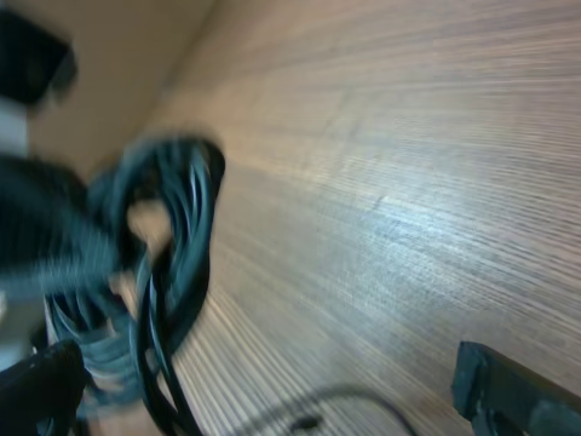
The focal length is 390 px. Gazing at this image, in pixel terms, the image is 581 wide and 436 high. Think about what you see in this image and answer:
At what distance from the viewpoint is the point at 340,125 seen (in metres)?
0.362

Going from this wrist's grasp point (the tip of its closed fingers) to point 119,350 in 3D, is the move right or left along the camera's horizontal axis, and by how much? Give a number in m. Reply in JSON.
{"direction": "left", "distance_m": 0.055}

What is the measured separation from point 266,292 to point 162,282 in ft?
0.672

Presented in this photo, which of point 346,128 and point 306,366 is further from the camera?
point 346,128

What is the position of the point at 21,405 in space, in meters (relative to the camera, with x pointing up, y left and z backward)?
(-0.034, 0.050, -0.070)

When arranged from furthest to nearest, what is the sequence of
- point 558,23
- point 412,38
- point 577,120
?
point 412,38 → point 558,23 → point 577,120

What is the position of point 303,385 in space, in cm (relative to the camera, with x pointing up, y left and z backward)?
(-11.3, -0.8, -26.5)

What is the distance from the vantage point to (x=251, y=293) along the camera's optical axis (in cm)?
34.5

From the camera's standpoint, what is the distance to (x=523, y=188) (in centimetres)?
22.2

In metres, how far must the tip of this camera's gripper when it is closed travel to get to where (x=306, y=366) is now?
0.188

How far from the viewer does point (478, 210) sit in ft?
0.769

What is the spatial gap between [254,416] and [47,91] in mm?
244

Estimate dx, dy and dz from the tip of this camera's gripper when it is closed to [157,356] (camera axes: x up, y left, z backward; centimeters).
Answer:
(-1.1, 4.0, -3.3)

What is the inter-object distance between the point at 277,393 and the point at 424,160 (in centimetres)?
19.3

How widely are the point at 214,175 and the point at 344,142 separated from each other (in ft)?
0.765

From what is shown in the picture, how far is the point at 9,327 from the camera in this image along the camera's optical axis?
1.859m

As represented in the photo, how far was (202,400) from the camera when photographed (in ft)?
1.075

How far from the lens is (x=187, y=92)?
73.2 cm

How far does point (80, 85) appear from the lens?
30.91 inches

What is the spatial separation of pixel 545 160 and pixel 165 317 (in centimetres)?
21.4

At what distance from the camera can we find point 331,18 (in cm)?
46.4

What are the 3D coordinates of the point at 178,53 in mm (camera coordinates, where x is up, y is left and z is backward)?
(373, 255, -878)

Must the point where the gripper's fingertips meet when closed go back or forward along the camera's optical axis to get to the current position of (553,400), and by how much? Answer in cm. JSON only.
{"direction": "back", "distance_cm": 2.7}

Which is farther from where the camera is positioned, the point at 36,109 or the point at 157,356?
the point at 36,109

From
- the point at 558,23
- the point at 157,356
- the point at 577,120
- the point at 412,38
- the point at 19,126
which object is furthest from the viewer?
the point at 412,38

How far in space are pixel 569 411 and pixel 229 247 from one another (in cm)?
35.3
